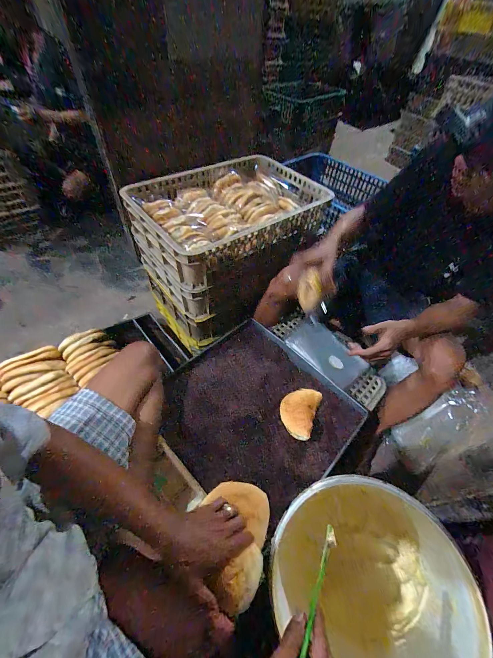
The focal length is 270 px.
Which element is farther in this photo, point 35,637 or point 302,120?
point 302,120

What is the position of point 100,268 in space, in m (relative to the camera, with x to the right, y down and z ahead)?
(-0.773, -0.321, 1.422)

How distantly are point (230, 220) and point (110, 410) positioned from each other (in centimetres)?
68.5

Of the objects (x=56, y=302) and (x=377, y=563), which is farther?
(x=56, y=302)

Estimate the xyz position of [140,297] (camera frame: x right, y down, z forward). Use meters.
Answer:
(-0.520, -0.154, 1.311)

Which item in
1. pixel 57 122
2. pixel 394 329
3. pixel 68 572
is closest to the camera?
pixel 68 572

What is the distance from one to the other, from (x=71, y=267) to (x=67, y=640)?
1.51 meters

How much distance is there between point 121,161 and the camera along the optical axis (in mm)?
1007

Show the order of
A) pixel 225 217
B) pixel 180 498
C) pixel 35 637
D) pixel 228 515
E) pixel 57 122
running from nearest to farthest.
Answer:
pixel 35 637 < pixel 228 515 < pixel 180 498 < pixel 225 217 < pixel 57 122

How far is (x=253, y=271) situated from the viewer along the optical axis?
883mm

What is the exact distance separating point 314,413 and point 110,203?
47.46 inches

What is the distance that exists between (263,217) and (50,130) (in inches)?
46.58

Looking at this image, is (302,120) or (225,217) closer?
(225,217)

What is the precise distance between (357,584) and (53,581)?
2.265 feet

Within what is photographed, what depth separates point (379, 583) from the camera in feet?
2.10

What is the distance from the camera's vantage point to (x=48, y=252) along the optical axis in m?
1.38

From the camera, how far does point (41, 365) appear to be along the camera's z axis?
87.0 cm

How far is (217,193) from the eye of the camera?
1.05m

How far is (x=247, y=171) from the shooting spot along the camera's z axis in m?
1.09

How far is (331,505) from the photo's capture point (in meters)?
0.77

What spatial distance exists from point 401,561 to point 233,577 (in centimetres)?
47.4

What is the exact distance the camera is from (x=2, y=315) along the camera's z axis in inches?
47.76

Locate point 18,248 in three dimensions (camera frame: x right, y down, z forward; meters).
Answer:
(-1.157, -0.406, 1.361)
